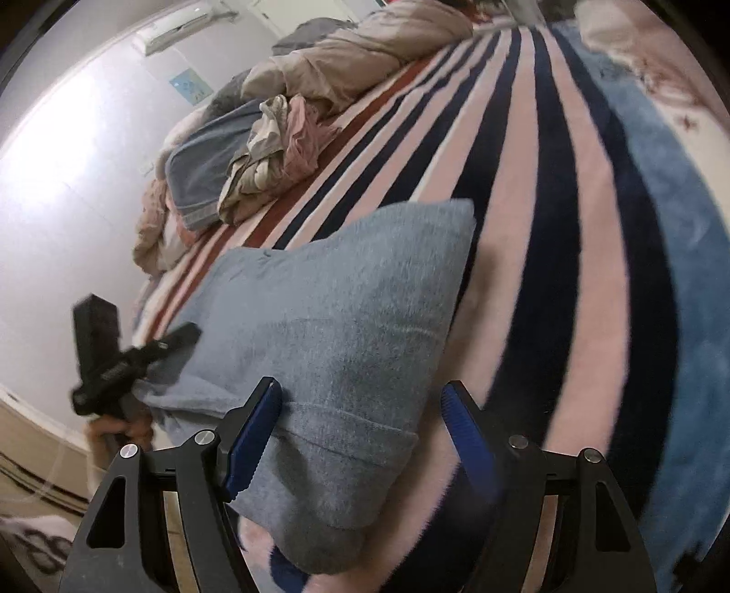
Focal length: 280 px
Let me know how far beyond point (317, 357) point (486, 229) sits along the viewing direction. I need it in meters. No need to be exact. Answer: 0.05
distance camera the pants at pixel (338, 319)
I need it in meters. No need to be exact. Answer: 0.12
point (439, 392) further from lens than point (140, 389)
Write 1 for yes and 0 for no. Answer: 0
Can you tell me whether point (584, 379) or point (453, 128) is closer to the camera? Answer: point (584, 379)
